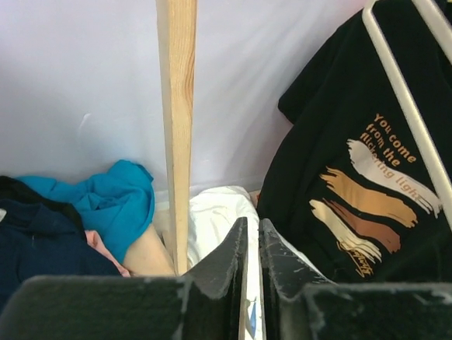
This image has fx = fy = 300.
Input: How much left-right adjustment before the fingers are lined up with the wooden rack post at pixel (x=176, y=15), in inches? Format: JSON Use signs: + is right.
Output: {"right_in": -1.3}
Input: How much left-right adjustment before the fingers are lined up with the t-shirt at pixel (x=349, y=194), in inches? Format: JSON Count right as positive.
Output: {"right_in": 6.4}
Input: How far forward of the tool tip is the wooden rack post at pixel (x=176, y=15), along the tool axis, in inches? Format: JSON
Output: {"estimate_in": 1.9}
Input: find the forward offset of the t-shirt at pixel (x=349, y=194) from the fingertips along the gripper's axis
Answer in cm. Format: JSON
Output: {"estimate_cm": 24.2}
